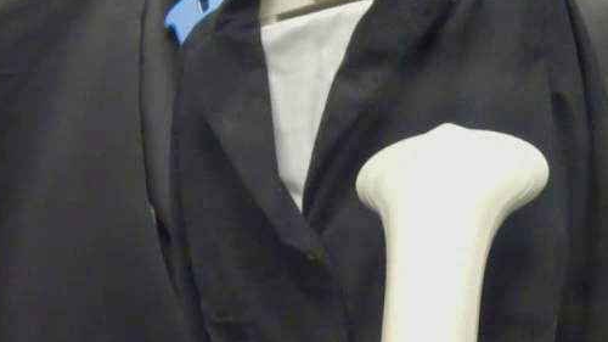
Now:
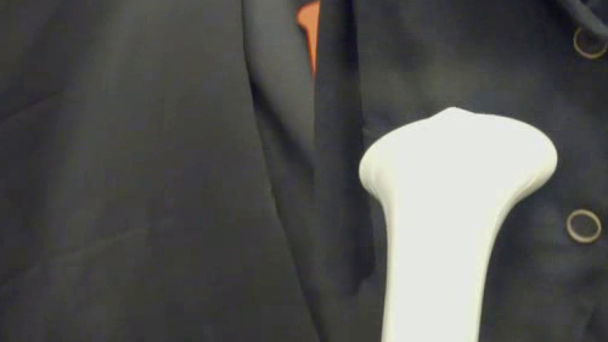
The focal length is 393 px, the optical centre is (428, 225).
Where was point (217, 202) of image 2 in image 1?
[136, 321]
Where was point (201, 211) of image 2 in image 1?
[124, 328]
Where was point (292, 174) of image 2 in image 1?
[195, 298]
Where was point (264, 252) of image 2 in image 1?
out of view
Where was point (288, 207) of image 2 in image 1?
[196, 326]
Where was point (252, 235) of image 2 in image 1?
out of view
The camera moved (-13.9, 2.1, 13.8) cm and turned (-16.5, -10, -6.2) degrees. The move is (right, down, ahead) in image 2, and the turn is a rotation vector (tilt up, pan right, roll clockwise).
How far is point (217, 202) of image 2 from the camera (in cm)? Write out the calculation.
In image 1: (136, 321)
Lens distortion: too large to triangulate
Depth ≈ 73.3 cm
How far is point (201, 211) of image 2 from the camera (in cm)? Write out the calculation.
In image 1: (124, 328)
Lens distortion: too large to triangulate
Depth ≈ 70.9 cm
